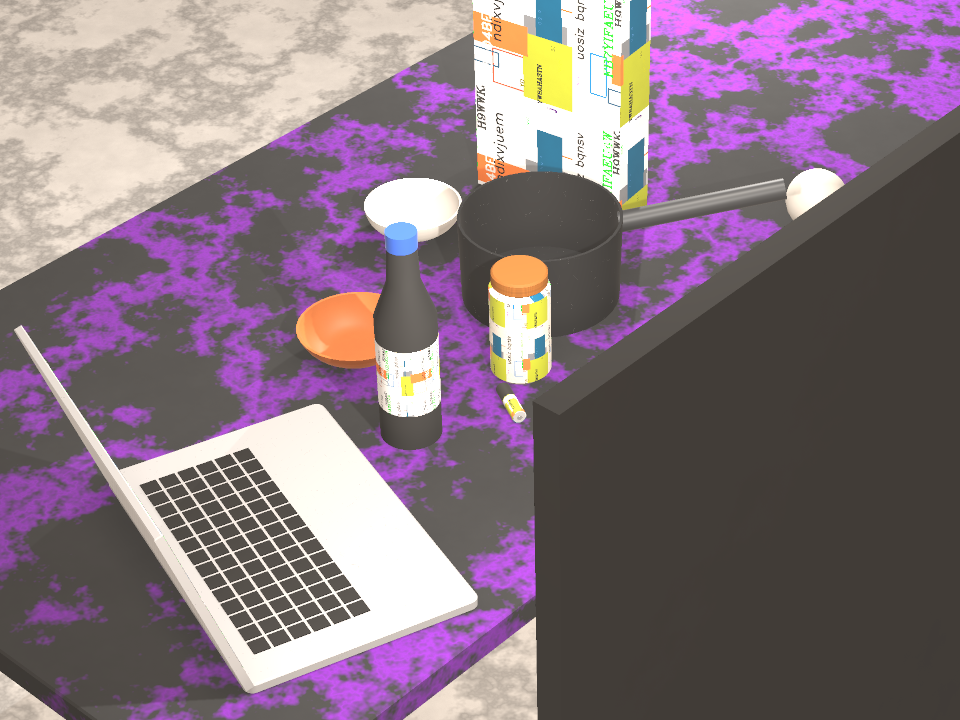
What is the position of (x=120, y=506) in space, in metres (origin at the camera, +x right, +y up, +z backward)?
(-0.335, -0.137, -2.214)

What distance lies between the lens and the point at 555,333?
2411 mm

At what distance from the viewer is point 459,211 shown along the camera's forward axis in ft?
7.982

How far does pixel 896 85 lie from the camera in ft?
9.204

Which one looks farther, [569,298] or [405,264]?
[569,298]

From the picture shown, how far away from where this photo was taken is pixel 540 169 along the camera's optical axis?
258.4cm

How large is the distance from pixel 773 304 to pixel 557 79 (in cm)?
106.8

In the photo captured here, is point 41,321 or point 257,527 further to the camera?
point 41,321

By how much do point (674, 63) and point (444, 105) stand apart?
0.290 metres

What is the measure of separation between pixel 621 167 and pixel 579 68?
118mm

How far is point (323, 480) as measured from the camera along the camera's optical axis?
2.219m

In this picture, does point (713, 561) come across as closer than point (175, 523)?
Yes

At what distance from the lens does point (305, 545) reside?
214.3cm

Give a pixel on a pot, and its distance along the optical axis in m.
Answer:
(569, 229), 2.521 m

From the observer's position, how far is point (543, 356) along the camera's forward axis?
2.335m

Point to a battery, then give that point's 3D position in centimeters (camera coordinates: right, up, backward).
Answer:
[511, 402], at (3.1, -4.1, -230.5)

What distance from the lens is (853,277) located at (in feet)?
5.048

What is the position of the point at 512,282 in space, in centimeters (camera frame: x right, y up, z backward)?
(3.1, 7.5, -228.2)

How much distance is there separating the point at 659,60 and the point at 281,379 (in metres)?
0.754
